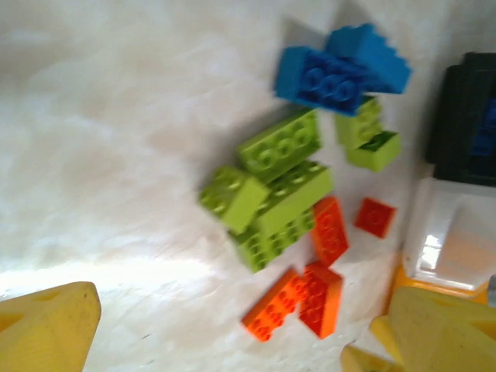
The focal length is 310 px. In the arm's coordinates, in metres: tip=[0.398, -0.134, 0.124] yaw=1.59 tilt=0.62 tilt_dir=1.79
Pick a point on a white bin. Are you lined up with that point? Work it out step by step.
White bin: at (453, 241)
Going straight down, the gripper lands at: (139, 197)
Offset right in the picture ≈ 0.402 m
Offset up in the picture ≈ -0.144 m
Picture right, in the arm's axes = (cos(yaw), sin(yaw)) = (cos(1.59), sin(1.59)) = (-0.019, 1.000)
Picture up, in the arm's axes = (-sin(yaw), cos(yaw)) = (-1.000, -0.019)
Move = offset right × picture right + offset up × picture up = 0.402 × (-0.019, 1.000) + (-0.144) × (-1.000, -0.019) = (0.136, 0.405) m
Goal = tip + move = (0.398, -0.134) + (0.136, 0.405) = (0.534, 0.271) m
Length of the move = √(0.136² + 0.405²) = 0.427 m
Lined up (within 0.02 m)? 0.427 ≥ 0.02, so no
